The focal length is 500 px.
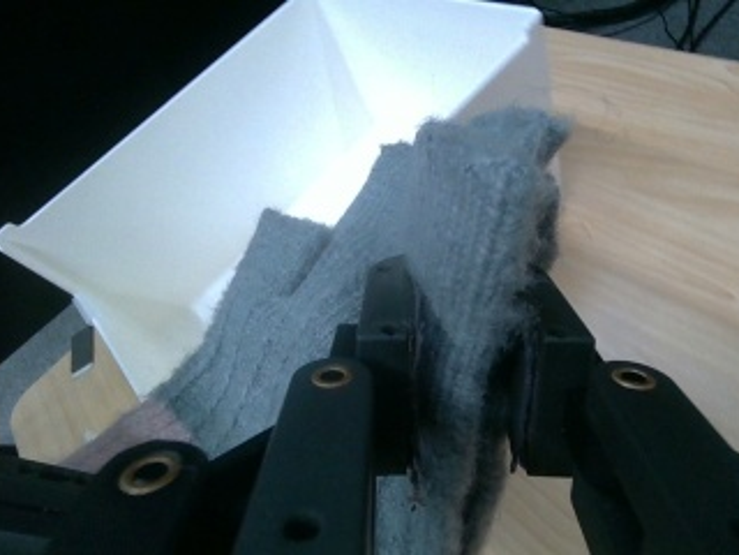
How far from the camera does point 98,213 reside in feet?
1.18

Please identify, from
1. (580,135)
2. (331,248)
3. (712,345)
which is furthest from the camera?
(580,135)

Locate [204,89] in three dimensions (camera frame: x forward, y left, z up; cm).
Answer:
(36.6, 11.7, 13.5)

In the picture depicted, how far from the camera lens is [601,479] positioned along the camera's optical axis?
0.07 meters

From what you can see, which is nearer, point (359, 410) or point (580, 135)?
point (359, 410)

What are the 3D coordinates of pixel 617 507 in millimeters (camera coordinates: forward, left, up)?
(61, -31, -29)

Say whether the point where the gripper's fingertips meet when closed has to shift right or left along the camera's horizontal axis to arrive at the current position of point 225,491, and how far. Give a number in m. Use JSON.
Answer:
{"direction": "left", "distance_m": 0.035}

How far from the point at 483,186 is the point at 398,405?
1.56 inches

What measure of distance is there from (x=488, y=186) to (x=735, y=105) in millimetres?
372

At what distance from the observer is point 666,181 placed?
1.089 ft

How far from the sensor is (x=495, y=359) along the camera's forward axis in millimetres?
84

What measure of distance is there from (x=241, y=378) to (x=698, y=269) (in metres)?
0.28

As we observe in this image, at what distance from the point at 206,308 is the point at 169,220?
0.268 ft

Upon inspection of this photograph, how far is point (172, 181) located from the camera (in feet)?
1.25

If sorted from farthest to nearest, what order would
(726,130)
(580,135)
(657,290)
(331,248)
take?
(580,135), (726,130), (657,290), (331,248)

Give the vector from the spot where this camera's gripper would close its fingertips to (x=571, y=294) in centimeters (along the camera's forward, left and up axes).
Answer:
(20.3, -11.4, -0.5)

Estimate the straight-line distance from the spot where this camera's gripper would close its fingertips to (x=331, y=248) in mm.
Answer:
50

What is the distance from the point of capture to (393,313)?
3.32 inches

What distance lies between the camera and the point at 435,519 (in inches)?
3.51

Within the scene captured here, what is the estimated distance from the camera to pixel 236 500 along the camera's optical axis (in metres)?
0.07

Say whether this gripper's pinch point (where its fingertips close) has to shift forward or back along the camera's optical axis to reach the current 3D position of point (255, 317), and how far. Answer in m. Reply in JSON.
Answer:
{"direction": "forward", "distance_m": 0.046}

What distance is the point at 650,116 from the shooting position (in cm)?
36.7

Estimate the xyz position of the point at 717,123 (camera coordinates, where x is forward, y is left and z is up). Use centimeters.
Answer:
(34.1, -24.9, 11.0)

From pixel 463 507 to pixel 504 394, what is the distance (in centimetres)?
2.2

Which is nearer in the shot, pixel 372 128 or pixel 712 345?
pixel 712 345

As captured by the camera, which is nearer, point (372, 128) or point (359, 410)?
point (359, 410)

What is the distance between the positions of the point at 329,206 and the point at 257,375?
0.31m
